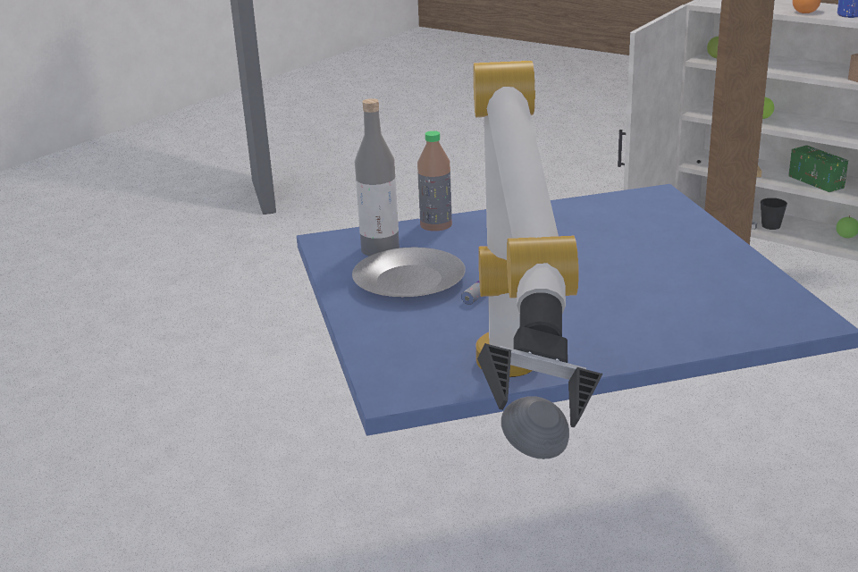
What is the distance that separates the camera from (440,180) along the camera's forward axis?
2152mm

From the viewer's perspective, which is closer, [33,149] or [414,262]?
[414,262]

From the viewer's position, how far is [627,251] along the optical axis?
207.5cm

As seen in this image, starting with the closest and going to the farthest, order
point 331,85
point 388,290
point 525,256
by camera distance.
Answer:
point 525,256 < point 388,290 < point 331,85

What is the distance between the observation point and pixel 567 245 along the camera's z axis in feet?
4.458

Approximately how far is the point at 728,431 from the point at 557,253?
56.03 inches

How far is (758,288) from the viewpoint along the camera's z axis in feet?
6.289

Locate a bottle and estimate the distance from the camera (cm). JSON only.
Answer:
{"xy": [434, 185], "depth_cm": 215.4}

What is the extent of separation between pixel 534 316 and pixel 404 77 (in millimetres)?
4346

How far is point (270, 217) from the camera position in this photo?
153.79 inches

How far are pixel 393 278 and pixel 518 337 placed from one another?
0.750 metres

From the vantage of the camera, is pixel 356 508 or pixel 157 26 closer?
pixel 356 508

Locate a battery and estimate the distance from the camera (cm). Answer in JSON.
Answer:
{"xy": [471, 294], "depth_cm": 189.0}

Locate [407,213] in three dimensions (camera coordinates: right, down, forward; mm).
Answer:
(-79, -263, 3893)

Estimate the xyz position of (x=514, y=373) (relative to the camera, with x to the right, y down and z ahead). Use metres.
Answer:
(0.132, 0.135, 1.674)

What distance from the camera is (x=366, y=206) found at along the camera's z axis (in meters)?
2.054

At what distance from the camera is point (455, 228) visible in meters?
2.207

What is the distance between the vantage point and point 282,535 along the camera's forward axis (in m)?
2.319

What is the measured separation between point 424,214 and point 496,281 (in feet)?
1.982
